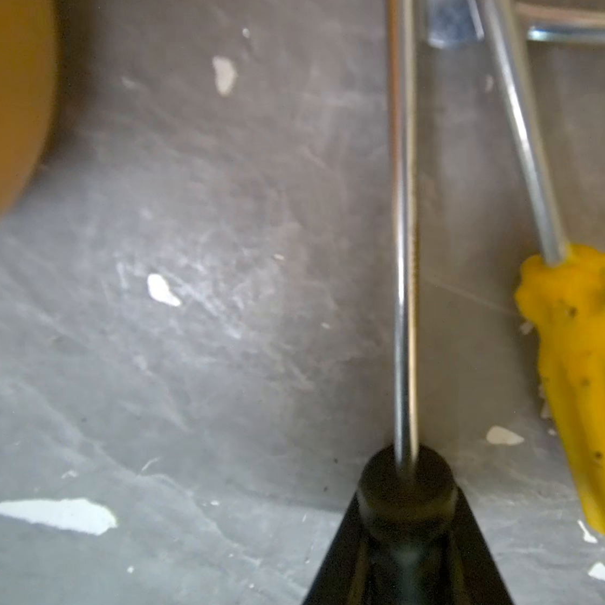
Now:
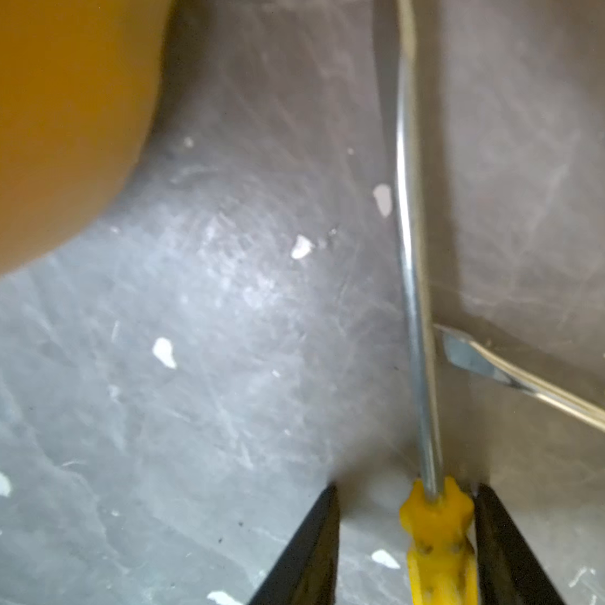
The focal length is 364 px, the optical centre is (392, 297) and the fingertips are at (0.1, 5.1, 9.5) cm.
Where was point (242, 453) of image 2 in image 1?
[294, 374]
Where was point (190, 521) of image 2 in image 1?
[286, 480]
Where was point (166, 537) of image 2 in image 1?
[274, 508]
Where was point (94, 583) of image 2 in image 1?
[237, 587]
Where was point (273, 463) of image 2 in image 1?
[331, 372]
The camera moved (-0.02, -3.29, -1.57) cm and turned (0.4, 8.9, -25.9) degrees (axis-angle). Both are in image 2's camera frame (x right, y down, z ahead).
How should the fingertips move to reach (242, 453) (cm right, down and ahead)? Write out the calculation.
In image 1: (294, 374)
Lens distortion: small
Corrected for the turn = (294, 374) rotated by (-0.4, -8.9, 25.9) degrees = (205, 315)
Shift in y = 315 - 453 = -138 px
Pixels from centre = 315 - 297 = 18 px
Depth = (focal length · move down - pixels from centre · move ahead) / shift = (364 · (-3.29) - 18 · (-1.57)) / (-138) = (-1197.56 - (-28.26)) / (-138) = -1169.3 / (-138) = 8.5 cm
Right of the camera ≈ -3.5 cm
Down from the camera ≈ 3.4 cm
From the fingertips = (right, down, depth) - fingertips = (-3.5, 3.4, 8.5) - (0.1, 5.1, 9.5) = (-3.6, -1.7, -1.0) cm
Between the fingers? no
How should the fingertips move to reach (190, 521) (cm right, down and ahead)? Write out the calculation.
In image 1: (286, 480)
Lens distortion: small
Corrected for the turn = (286, 480) rotated by (-0.4, -8.9, 25.9) degrees = (145, 414)
Shift in y = 414 - 521 = -107 px
Pixels from centre = 414 - 297 = 117 px
Depth = (focal length · move down - pixels from centre · move ahead) / shift = (364 · (-3.29) - 117 · (-1.57)) / (-107) = (-1197.56 - (-183.69)) / (-107) = -1013.87 / (-107) = 9.5 cm
Right of the camera ≈ -5.3 cm
Down from the camera ≈ 5.5 cm
From the fingertips = (right, down, depth) - fingertips = (-5.3, 5.5, 9.5) - (0.1, 5.1, 9.5) = (-5.4, 0.4, 0.0) cm
Between the fingers? no
